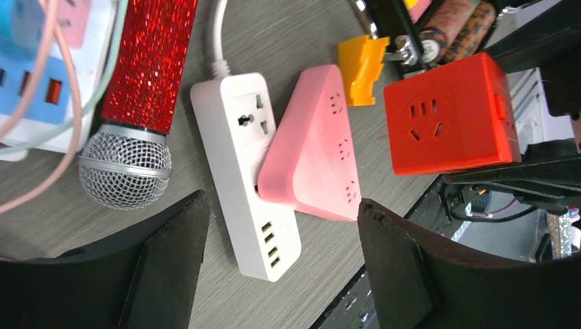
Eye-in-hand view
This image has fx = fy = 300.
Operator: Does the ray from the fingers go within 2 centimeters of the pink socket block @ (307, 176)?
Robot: nope
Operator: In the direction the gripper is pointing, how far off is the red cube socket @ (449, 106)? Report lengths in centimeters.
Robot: roughly 4.8 centimeters
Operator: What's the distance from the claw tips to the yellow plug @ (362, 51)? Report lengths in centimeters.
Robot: roughly 19.6 centimeters
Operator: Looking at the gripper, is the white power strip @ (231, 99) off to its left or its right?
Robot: left
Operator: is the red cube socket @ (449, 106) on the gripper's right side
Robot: yep
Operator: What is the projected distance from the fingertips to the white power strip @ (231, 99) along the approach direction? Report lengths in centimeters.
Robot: roughly 7.9 centimeters
